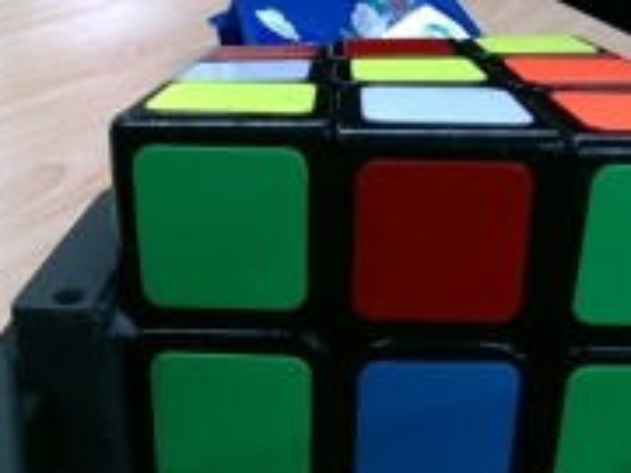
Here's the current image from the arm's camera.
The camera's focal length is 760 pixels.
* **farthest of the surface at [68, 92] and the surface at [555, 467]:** the surface at [68, 92]
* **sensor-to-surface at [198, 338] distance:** 7.4 cm
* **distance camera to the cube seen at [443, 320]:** 7.2 cm
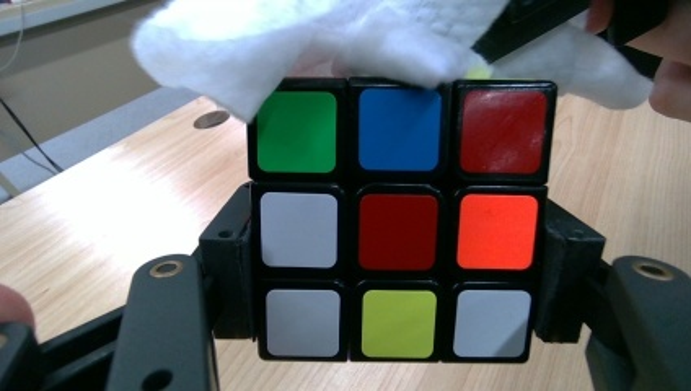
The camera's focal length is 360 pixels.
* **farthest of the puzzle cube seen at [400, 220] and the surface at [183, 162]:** the surface at [183, 162]
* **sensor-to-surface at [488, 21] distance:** 7.1 cm
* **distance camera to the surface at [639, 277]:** 6.3 cm
